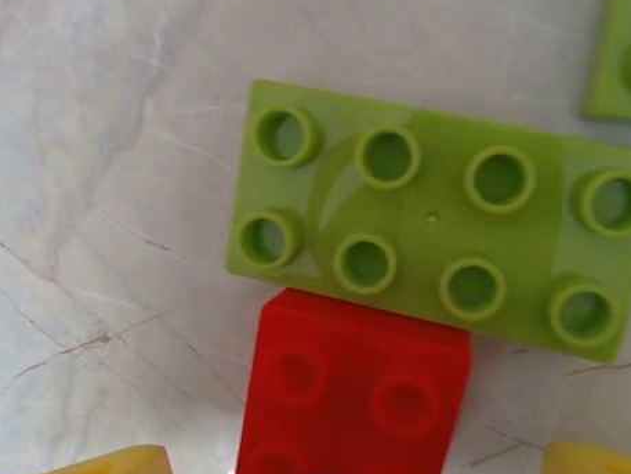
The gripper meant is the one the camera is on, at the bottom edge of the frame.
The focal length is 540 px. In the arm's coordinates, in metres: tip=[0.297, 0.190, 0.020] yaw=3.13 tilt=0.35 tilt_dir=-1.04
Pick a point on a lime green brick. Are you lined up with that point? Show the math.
Lime green brick: at (507, 231)
Spot straight below the gripper: (354, 472)
Gap right in the picture ~ 0.024 m
Gap up in the picture ~ 0.041 m
Picture right, in the arm's axes = (cos(yaw), sin(yaw)) = (cos(3.13), sin(3.13)) = (-1.000, 0.012)
Picture up, in the arm's axes = (-sin(yaw), cos(yaw)) = (-0.012, -1.000)
Move = gap right * picture right + gap up * picture up = 0.024 * (-1.000, 0.012) + 0.041 * (-0.012, -1.000) = (-0.024, -0.041) m
Target = tip + move = (0.297, 0.190) + (-0.024, -0.041) = (0.273, 0.149) m
Distance to move = sqrt((-0.024)**2 + (-0.041)**2) = 0.048 m
Lined up (within 0.02 m)? 0.048 >= 0.02, so no
